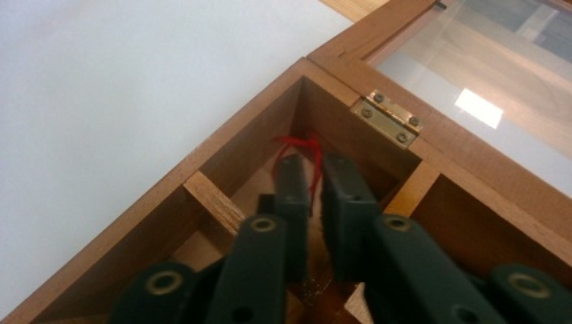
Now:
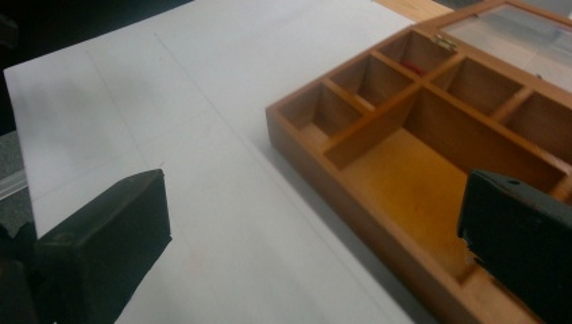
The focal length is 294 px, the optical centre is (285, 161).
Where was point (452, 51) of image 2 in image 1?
[407, 153]
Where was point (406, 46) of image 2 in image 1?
[298, 106]
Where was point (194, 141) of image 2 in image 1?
out of view
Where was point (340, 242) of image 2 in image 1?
out of view
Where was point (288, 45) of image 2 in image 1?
[62, 81]
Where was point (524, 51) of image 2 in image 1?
[515, 61]
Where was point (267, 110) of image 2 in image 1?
out of view
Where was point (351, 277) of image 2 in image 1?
out of view
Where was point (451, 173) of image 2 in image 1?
out of view
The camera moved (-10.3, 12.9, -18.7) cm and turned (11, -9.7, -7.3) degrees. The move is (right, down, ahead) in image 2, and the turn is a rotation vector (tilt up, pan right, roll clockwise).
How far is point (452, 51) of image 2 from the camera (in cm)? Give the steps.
In image 1: (407, 153)
Lens distortion: small
Without the rotation = (407, 153) rotated by (-11, 9.7, 7.3) degrees = (470, 233)
Shift in y = 233 − 51 = 182 px
Pixels from centre = 233 − 161 = 72 px
Depth = (focal length × move down − pixels from centre × move ahead) ÷ shift = (294 × 12.9 − 72 × (-18.7)) ÷ 182 = (3792.6 − (-1346.4)) ÷ 182 = 5139 ÷ 182 = 28.2 cm
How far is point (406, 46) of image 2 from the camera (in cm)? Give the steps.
In image 1: (298, 106)
Lens distortion: small
Without the rotation = (298, 106) rotated by (-11, 9.7, 7.3) degrees = (352, 168)
Shift in y = 168 − 46 = 122 px
Pixels from centre = 168 − 161 = 7 px
Depth = (focal length × move down − pixels from centre × move ahead) ÷ shift = (294 × 12.9 − 7 × (-18.7)) ÷ 122 = (3792.6 − (-130.9)) ÷ 122 = 3923.5 ÷ 122 = 32.2 cm
